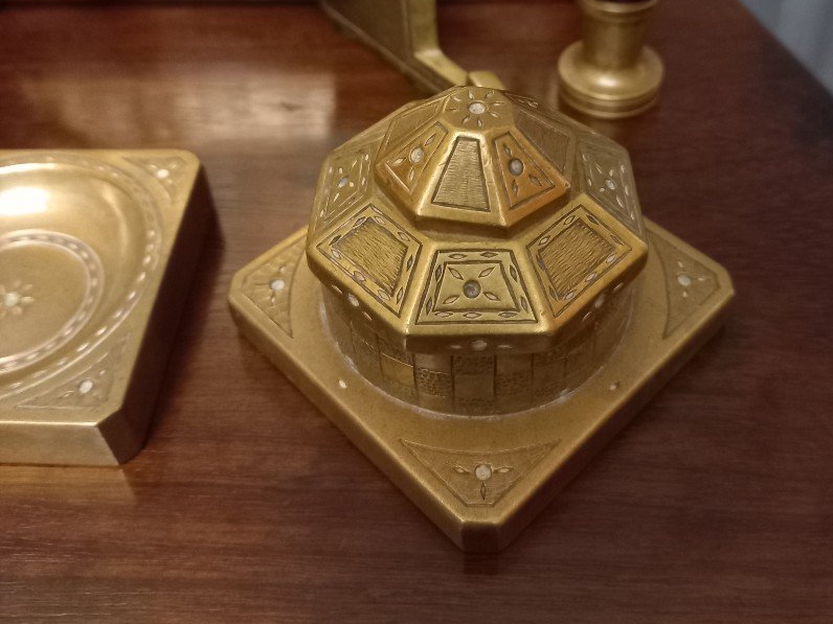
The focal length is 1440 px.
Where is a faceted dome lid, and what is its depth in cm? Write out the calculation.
Location: (476, 225)
Edges: (310, 230), (639, 220)
Span in the image = √((639 − 310)² + (230 − 220)²) = 329 px
Real span ≈ 6.1 cm
Depth = focal length × real span / span in the image = 1440 × 6.1 / 329 = 26.7 cm
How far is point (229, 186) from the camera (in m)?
0.346
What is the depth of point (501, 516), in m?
0.264
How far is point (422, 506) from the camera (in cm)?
27.5
